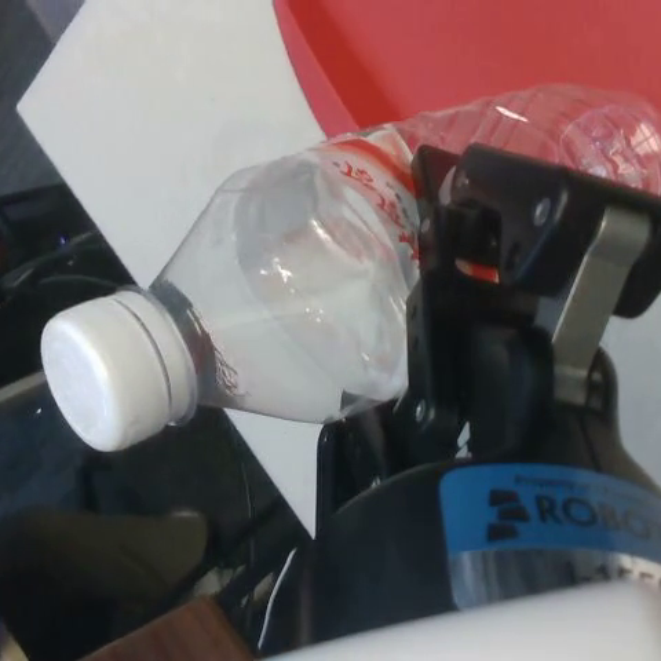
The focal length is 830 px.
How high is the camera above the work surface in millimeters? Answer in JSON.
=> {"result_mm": 481}
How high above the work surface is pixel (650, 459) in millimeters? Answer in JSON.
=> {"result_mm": 0}
